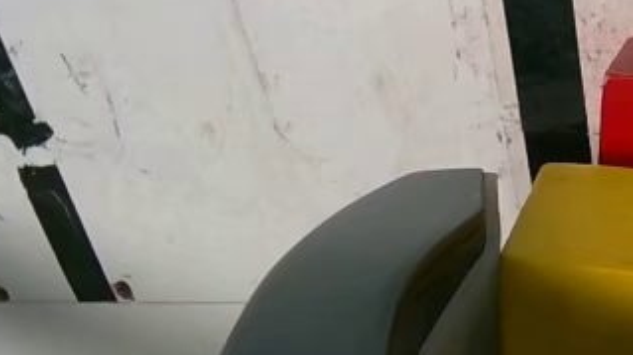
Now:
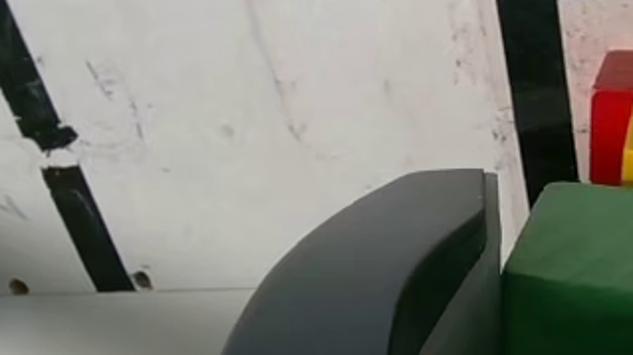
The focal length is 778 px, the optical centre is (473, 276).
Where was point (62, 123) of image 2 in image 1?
[37, 119]
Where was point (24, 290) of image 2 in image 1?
[5, 297]
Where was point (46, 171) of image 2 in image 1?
[23, 170]
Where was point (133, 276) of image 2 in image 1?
[115, 286]
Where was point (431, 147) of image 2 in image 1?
[428, 150]
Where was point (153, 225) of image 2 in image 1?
[133, 230]
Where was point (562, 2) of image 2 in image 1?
out of view
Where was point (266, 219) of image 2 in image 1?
[251, 227]
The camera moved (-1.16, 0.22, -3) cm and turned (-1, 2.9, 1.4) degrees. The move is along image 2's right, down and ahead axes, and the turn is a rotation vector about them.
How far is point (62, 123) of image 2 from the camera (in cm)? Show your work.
Same point in image 1: (37, 119)
Lens distortion: small
Without the rotation = (37, 119) rotated by (1, -2.9, -1.4) degrees = (-22, 111)
Disparity in x = -22 - 62 = -84 px
Pixels from centre = -22 - 473 = -495 px
Depth = (focal length * move right - pixels from centre * move ahead) / disparity = (778 * (-1.16) - (-495) * (-3)) / (-84) = (-902.48 - 1485) / (-84) = -2387.48 / (-84) = 28.4 cm
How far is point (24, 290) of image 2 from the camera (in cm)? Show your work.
Same point in image 1: (5, 297)
Lens distortion: small
Without the rotation = (5, 297) rotated by (1, -2.9, -1.4) degrees = (-50, 296)
Disparity in x = -50 - 24 = -74 px
Pixels from centre = -50 - 473 = -523 px
Depth = (focal length * move right - pixels from centre * move ahead) / disparity = (778 * (-1.16) - (-523) * (-3)) / (-74) = (-902.48 - 1569) / (-74) = -2471.48 / (-74) = 33.4 cm
